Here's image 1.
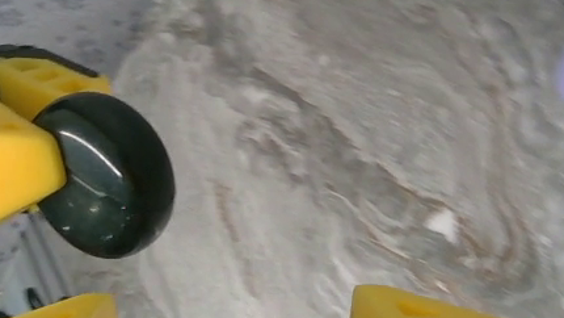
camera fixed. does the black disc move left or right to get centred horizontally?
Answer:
right
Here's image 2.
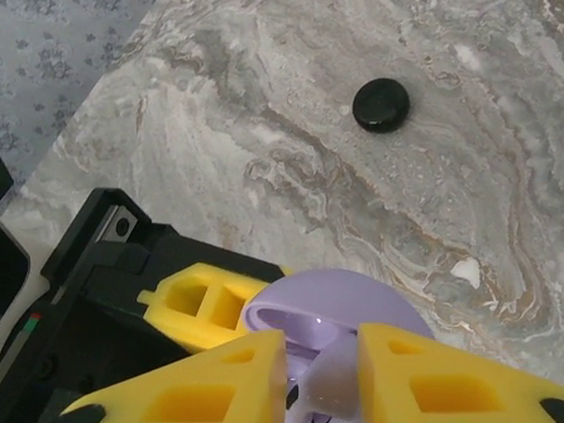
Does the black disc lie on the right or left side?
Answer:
right
